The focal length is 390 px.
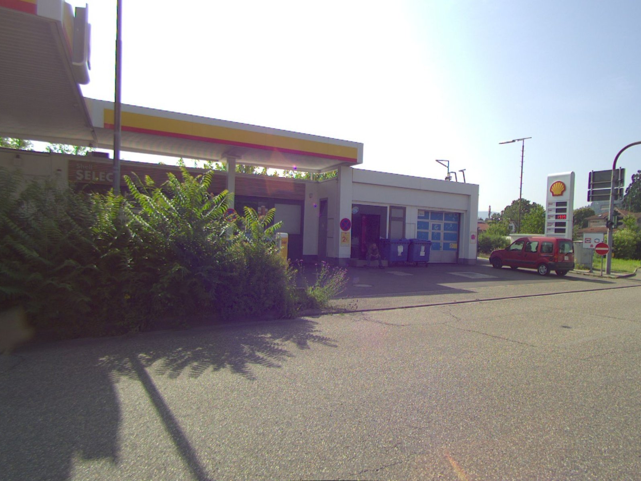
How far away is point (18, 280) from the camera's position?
228 inches

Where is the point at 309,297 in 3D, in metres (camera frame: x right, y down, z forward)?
(-0.24, 1.21, 8.79)

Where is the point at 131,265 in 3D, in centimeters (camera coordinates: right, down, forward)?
(-322, 40, 689)

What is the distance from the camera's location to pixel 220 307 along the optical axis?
7291 millimetres

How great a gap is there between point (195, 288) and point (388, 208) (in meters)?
14.2

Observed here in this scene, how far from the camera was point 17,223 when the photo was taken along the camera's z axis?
6672mm

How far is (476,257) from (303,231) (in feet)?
38.9

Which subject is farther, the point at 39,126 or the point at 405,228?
the point at 405,228

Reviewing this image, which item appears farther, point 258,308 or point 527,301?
point 527,301

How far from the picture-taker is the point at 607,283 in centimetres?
1502

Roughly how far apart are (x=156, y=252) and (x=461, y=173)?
1981 cm

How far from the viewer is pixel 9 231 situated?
21.6 feet

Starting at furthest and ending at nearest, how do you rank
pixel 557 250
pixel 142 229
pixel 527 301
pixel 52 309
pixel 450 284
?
pixel 557 250 → pixel 450 284 → pixel 527 301 → pixel 142 229 → pixel 52 309

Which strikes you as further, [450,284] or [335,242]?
[335,242]

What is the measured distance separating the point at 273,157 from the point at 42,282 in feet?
43.9

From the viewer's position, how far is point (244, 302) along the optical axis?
7451 mm

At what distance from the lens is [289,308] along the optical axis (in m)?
7.86

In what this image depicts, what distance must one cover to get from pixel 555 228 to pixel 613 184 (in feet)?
11.1

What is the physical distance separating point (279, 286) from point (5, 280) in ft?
14.1

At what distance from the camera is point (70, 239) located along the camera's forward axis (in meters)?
6.36

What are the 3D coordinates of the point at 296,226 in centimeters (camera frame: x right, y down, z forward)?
(-120, -68, 1989)

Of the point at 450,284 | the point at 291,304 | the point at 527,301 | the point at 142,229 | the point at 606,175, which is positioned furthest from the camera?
the point at 606,175

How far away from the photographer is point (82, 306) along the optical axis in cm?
620
